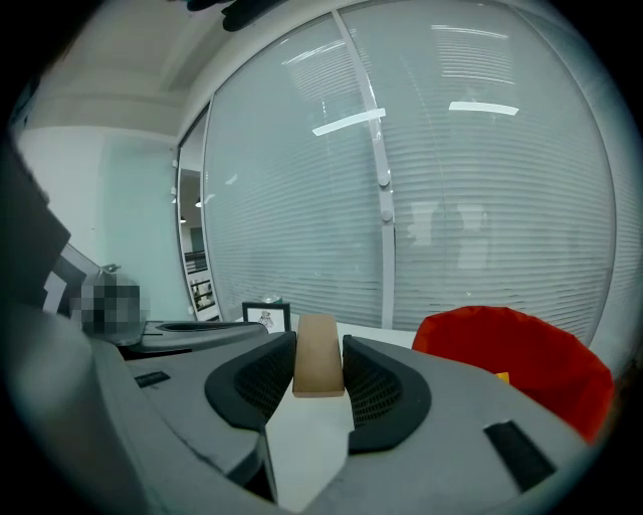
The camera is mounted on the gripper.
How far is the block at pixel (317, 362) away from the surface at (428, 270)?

38.9 cm

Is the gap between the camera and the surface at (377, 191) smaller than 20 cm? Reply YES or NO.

NO

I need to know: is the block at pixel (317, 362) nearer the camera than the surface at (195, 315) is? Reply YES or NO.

YES

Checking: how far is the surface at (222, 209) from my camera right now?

72.7 cm

